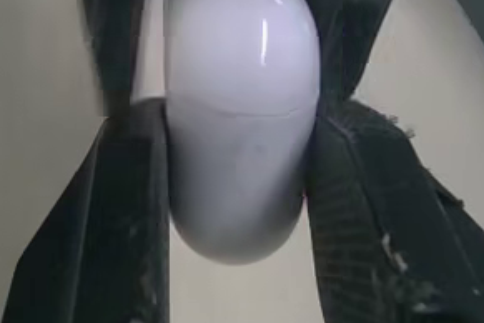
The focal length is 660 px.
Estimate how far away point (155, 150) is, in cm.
7.6
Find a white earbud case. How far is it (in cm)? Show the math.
Position in the image: (233, 97)
Endpoints: (165, 94), (318, 94)
Apparent size = 318 − 165 = 153 px
Actual size ≈ 1.9 cm
Distance = focal length × actual size ÷ apparent size = 660 × 1.9 ÷ 153 = 8.2 cm
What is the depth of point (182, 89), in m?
0.079
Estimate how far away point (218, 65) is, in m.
0.076
